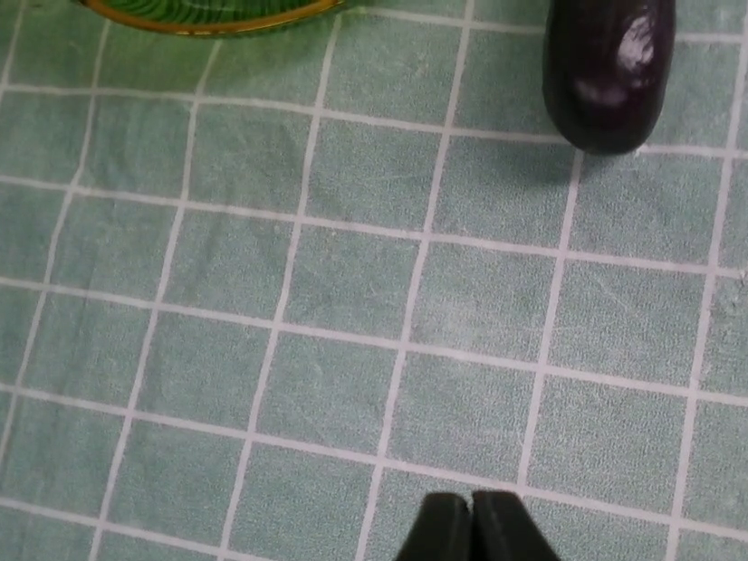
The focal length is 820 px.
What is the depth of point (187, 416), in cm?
29.2
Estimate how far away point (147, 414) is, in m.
0.295
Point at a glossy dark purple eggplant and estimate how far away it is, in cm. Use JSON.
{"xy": [607, 72], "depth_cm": 24.9}
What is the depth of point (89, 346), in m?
0.305
